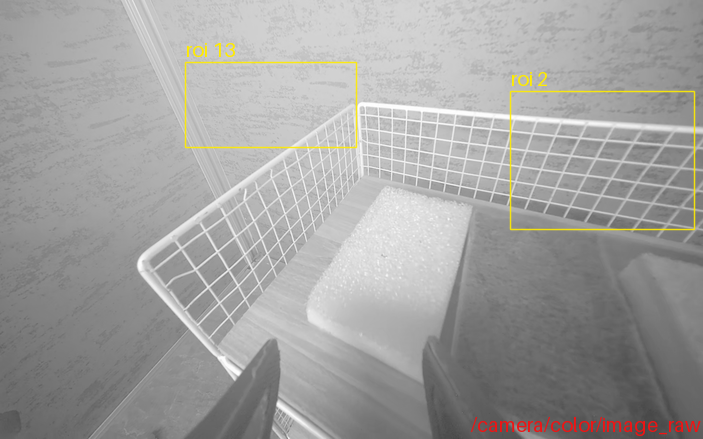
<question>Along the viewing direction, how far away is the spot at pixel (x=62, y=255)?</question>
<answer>About 41.6 cm</answer>
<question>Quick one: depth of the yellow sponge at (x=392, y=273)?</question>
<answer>About 13.8 cm</answer>
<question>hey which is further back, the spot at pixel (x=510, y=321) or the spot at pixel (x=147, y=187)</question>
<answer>The spot at pixel (x=147, y=187)</answer>
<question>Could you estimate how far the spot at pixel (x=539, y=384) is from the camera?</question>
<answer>About 9.6 cm</answer>
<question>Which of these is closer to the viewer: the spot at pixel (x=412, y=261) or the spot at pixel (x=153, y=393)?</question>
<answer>The spot at pixel (x=412, y=261)</answer>
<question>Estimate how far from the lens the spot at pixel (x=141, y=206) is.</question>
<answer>About 50.7 cm</answer>
